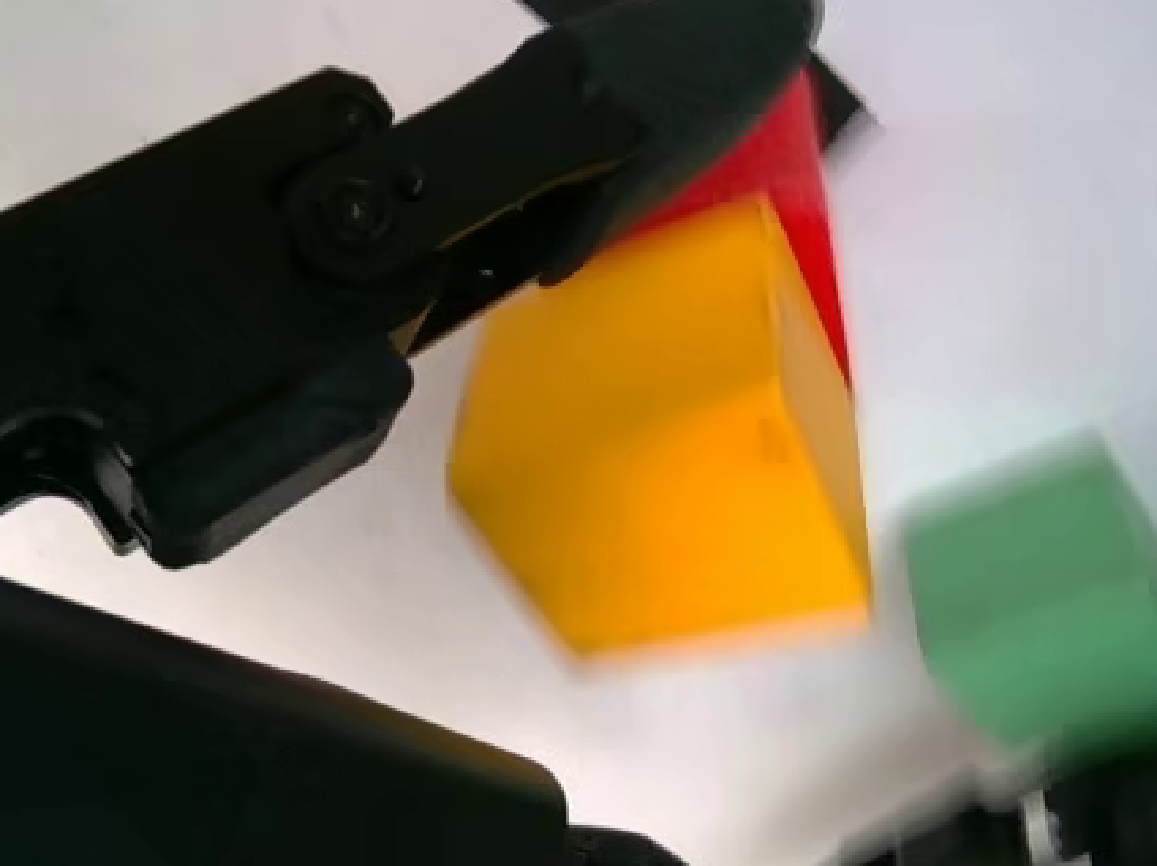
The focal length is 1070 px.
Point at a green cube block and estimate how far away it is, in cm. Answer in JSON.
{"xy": [1060, 630], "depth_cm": 23.2}
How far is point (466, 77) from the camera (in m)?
0.21
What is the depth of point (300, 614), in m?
0.36
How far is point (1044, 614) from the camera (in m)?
0.23
